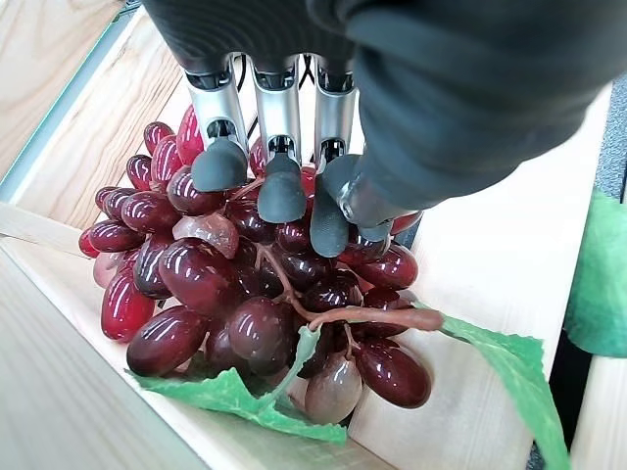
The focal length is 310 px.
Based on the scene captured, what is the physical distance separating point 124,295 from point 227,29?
10.8cm

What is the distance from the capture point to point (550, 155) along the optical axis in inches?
5.95

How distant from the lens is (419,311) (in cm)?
11.0

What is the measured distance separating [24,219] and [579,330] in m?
0.347

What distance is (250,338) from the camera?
0.104 meters

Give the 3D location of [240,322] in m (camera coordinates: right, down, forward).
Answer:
(-0.027, 0.024, 0.106)

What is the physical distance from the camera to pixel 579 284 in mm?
126

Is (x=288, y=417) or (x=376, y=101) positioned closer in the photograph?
(x=376, y=101)

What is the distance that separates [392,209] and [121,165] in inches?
12.38

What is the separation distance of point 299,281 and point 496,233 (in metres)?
0.099

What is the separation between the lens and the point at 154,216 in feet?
0.425

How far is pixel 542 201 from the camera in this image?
0.145 m

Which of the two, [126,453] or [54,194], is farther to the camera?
[54,194]

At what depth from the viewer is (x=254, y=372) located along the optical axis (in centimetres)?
11.2

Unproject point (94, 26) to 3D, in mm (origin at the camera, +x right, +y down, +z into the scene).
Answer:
(-189, -189, 257)

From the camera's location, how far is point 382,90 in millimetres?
48

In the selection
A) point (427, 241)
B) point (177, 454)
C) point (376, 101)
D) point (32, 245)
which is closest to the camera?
point (376, 101)

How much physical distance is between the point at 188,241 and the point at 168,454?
0.066 metres

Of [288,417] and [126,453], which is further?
[288,417]

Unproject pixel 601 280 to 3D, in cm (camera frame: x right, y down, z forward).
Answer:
(11.2, 1.1, 12.2)

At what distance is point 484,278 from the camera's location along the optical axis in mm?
143

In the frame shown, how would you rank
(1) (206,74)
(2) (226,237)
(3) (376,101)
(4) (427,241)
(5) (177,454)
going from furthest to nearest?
(4) (427,241) > (2) (226,237) > (1) (206,74) > (5) (177,454) > (3) (376,101)

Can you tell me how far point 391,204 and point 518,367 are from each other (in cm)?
7.6
